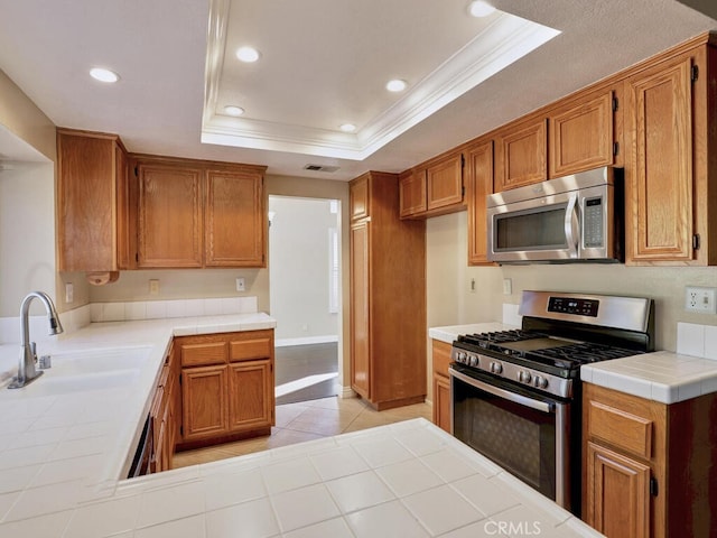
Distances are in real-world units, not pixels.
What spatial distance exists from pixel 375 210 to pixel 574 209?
1877 millimetres

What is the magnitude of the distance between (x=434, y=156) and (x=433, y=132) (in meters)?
0.52

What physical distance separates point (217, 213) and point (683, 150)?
9.77 ft

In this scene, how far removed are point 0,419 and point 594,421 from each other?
210 cm

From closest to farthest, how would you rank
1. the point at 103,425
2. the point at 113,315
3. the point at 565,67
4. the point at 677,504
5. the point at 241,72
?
the point at 103,425 < the point at 677,504 < the point at 565,67 < the point at 241,72 < the point at 113,315

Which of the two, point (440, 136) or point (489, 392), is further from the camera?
point (440, 136)

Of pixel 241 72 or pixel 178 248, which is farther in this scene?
pixel 178 248

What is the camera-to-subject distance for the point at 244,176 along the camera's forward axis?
3275 millimetres

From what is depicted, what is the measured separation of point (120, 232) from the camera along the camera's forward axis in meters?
2.67

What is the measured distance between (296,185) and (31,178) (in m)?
1.98

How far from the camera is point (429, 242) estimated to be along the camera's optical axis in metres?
3.67

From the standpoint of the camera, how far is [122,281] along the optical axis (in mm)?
3129

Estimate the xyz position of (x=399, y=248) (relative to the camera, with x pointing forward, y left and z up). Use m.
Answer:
(3.60, -0.38, 0.19)

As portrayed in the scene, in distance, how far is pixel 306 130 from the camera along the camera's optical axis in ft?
9.50

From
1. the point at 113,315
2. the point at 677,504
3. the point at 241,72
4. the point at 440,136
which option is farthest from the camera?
the point at 113,315

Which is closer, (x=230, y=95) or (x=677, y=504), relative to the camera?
(x=677, y=504)

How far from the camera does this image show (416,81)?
7.07 feet

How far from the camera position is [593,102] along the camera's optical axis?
188 cm

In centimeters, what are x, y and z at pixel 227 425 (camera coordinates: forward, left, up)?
(286, 97, -117)

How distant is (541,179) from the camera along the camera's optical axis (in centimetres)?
216

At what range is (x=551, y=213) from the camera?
2.06 m

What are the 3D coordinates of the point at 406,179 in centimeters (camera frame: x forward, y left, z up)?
(348, -43, 81)

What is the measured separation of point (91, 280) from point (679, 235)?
11.0 ft
